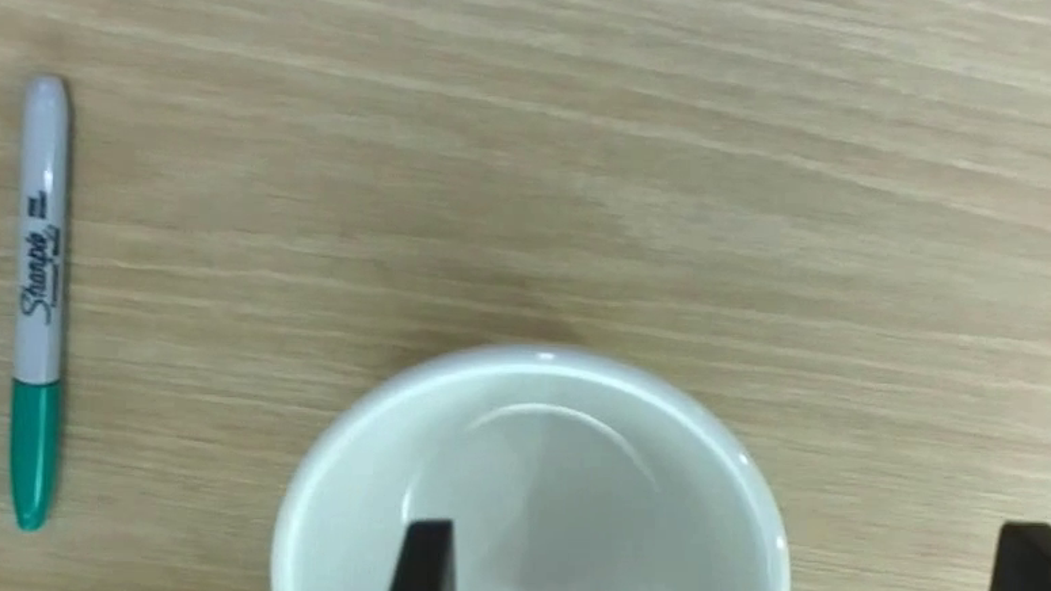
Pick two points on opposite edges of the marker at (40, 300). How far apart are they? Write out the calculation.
Real size ≈ 13.5 cm
Opposite edges: (31, 529), (49, 77)
Size in pixels = √((49 - 31)² + (529 - 77)²) = 452 px
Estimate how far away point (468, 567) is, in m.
0.319
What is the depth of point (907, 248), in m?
0.279
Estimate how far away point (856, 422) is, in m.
0.298
